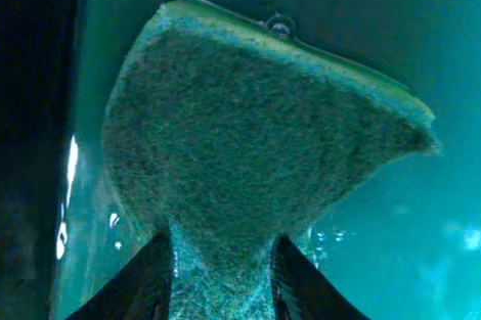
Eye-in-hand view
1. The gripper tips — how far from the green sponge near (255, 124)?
42 mm
